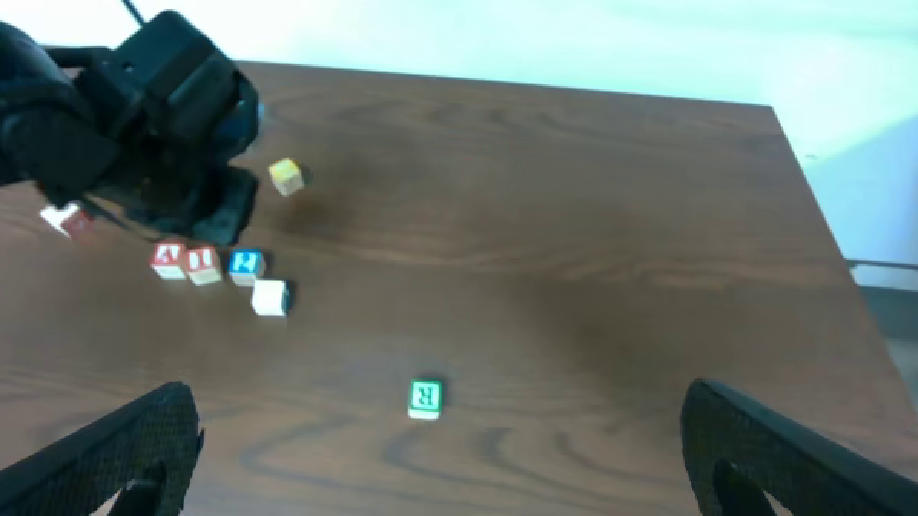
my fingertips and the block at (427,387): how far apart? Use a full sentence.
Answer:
The distance from the fingertips to the block at (427,387) is 41.5 centimeters.
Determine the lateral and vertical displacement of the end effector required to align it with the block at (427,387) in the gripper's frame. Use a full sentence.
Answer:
The sideways and vertical offset from the gripper's axis to the block at (427,387) is 0.6 centimeters to the left and 27.0 centimeters down.
